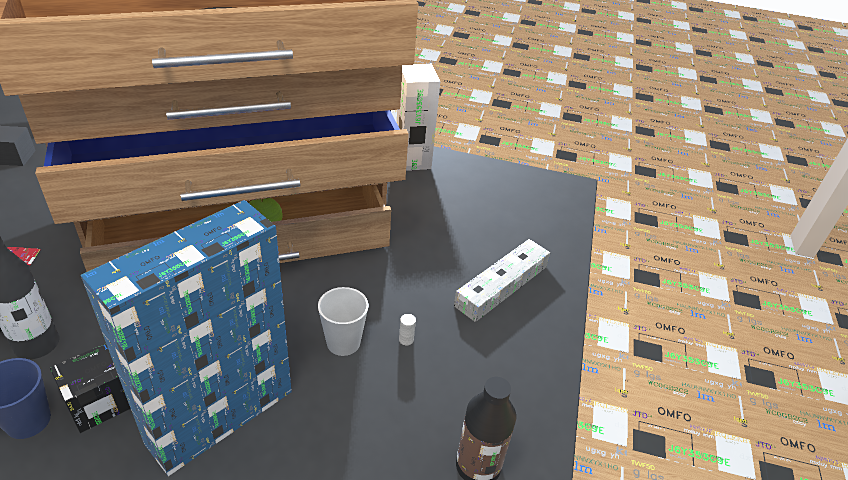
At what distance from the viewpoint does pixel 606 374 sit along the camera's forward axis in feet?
7.064

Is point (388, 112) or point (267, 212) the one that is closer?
point (388, 112)

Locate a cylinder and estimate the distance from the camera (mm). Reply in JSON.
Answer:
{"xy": [407, 329], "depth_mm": 973}

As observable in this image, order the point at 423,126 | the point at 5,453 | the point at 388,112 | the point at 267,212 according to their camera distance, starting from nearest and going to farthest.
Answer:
the point at 5,453
the point at 388,112
the point at 267,212
the point at 423,126

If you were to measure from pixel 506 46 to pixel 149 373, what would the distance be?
142.26 inches

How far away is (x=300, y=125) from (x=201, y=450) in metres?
0.506

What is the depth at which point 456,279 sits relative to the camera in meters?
1.113

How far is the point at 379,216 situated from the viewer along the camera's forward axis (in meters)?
1.096

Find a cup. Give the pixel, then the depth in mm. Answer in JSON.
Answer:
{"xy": [343, 310], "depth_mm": 985}

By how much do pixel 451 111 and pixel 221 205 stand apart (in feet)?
7.549

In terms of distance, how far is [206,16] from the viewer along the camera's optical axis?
0.737m

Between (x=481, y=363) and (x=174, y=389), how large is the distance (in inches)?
17.37

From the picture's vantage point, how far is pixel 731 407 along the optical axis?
209.2 centimetres

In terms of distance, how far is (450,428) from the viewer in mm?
895

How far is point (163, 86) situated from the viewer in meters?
0.824

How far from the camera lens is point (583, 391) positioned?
6.872ft

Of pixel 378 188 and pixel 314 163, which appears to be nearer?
pixel 314 163

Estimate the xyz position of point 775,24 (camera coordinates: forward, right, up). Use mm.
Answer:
(4569, 2445, 1499)

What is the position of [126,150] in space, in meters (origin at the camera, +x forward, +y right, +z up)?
(0.982, -0.445, 0.134)
